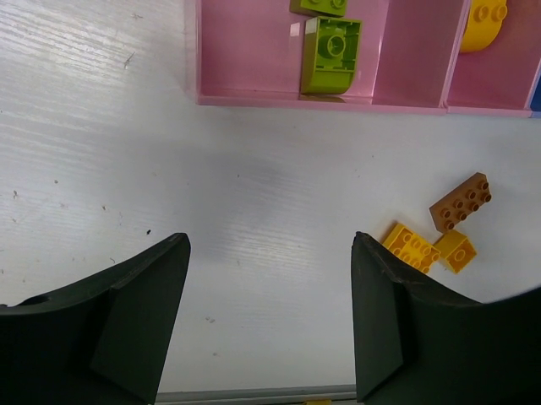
Q: Distance from camera: which is greater, the spot at pixel (243, 138) or the spot at pixel (468, 382)?
A: The spot at pixel (243, 138)
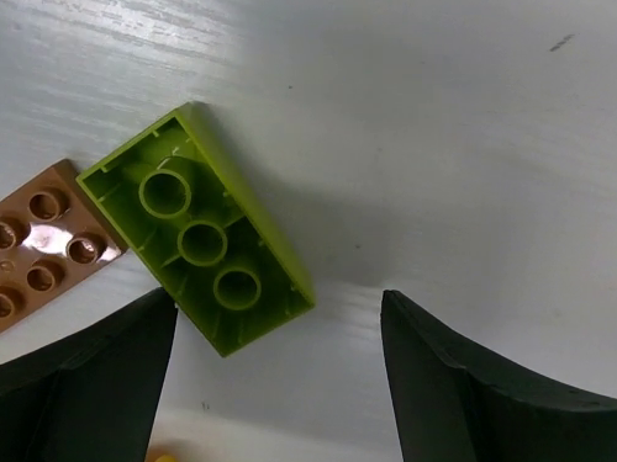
Q: Distance from camera: which is greater, the spot at pixel (339, 440) or the spot at pixel (611, 95)?
A: The spot at pixel (339, 440)
